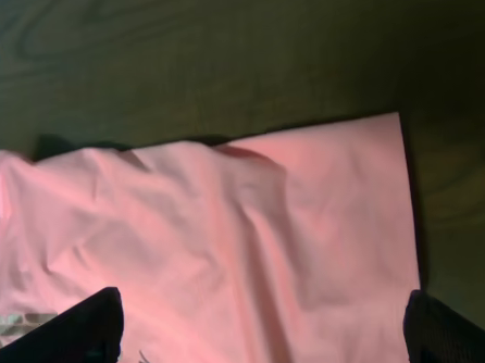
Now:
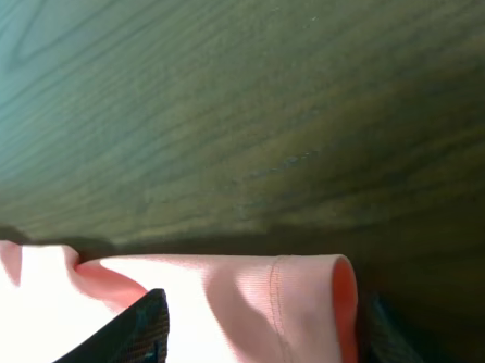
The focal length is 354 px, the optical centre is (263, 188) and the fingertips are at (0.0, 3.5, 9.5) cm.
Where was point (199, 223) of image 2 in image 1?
[298, 113]
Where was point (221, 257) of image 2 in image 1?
[327, 121]
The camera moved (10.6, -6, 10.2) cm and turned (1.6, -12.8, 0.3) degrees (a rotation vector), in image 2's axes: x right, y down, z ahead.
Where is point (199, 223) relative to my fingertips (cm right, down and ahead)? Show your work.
In image 1: (298, 113)
Lens distortion: small
Without the rotation = (298, 113) rotated by (-1.6, 12.8, -0.3) degrees = (380, 120)
Shift in x = 380 - 199 = 181 px
Pixels from centre = 380 - 263 = 117 px
Depth = (focal length * move right - pixels from centre * move ahead) / shift = (354 * 10.6 - 117 * 10.2) / 181 = (3752.4 - 1193.4) / 181 = 2559 / 181 = 14.1 cm
Right of the camera = (x - centre x) * depth / focal length = (199 - 263) * 14.1 / 354 = -2.5 cm
Down from the camera = (y - centre y) * depth / focal length = (223 - 188) * 14.1 / 354 = 1.4 cm
Offset = (right, down, depth) - fingertips = (-2.5, 1.4, 14.1) - (0.0, 3.5, 9.5) = (-2.5, -2.1, 4.6) cm
Is that point where the fingertips would close? no
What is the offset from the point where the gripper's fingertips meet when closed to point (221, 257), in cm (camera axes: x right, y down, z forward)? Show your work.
In image 1: (327, 121)
Lens distortion: small
Without the rotation = (327, 121) rotated by (-1.6, 12.8, -0.3) degrees = (413, 126)
Shift in x = 413 - 221 = 192 px
Pixels from centre = 413 - 263 = 150 px
Depth = (focal length * move right - pixels from centre * move ahead) / shift = (354 * 10.6 - 150 * 10.2) / 192 = (3752.4 - 1530) / 192 = 2222.4 / 192 = 11.6 cm
Right of the camera = (x - centre x) * depth / focal length = (221 - 263) * 11.6 / 354 = -1.4 cm
Down from the camera = (y - centre y) * depth / focal length = (257 - 188) * 11.6 / 354 = 2.3 cm
Offset = (right, down, depth) - fingertips = (-1.4, 2.3, 11.6) - (0.0, 3.5, 9.5) = (-1.4, -1.2, 2.1) cm
Is that point where the fingertips would close? no
